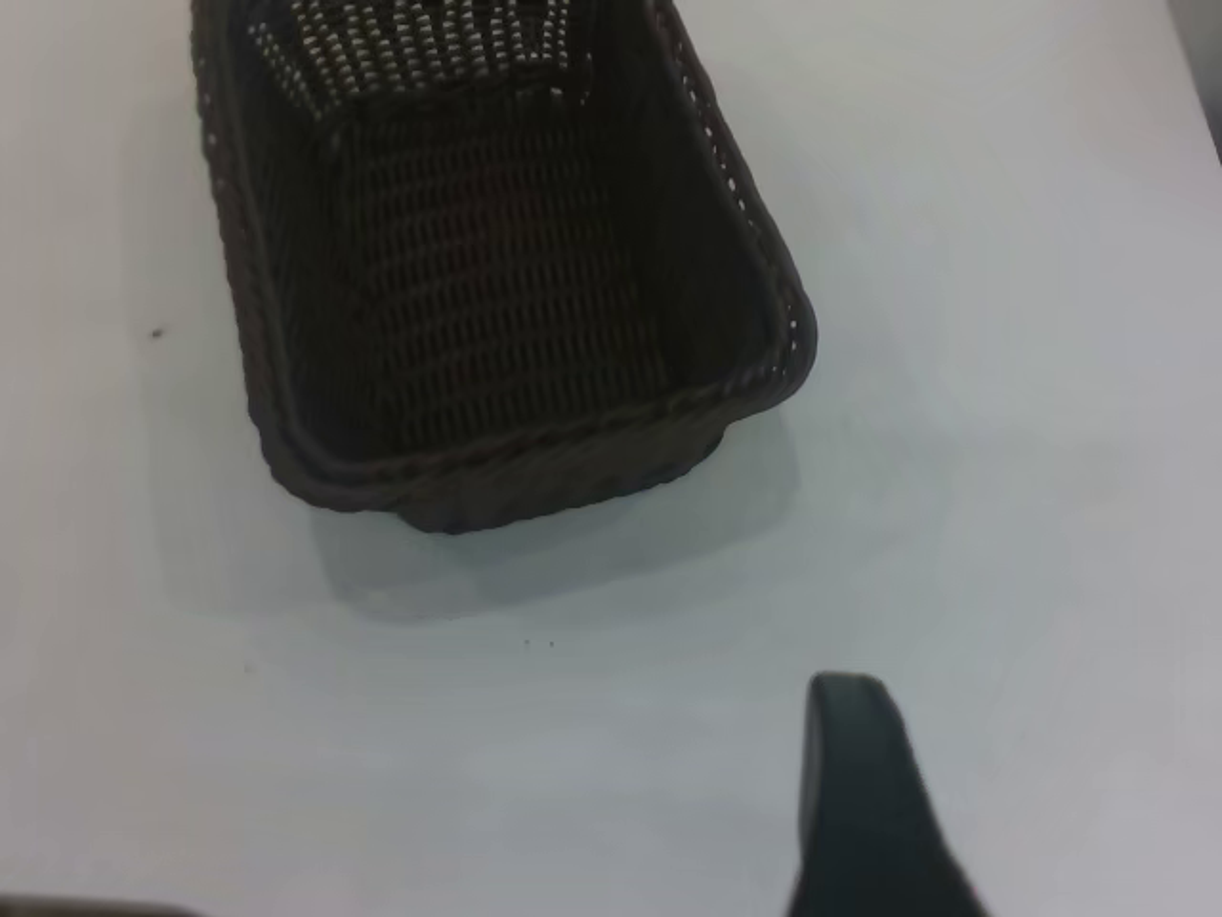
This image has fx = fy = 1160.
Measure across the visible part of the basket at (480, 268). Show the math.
Physical size ~ 19.3 cm
Opposite edges: (229, 284), (758, 191)
Size in the image = sqrt((758 - 229)**2 + (284 - 191)**2) = 537 px
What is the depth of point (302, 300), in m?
0.433
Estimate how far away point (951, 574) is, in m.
0.464
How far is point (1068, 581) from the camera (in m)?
0.463
